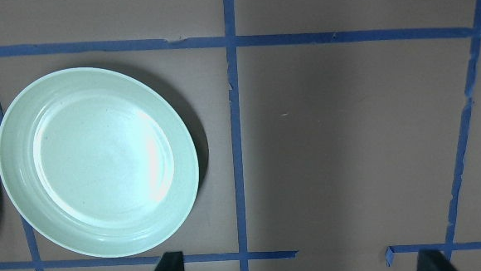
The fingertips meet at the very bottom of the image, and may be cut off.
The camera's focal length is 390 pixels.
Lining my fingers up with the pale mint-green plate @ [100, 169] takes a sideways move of twenty centimetres left.
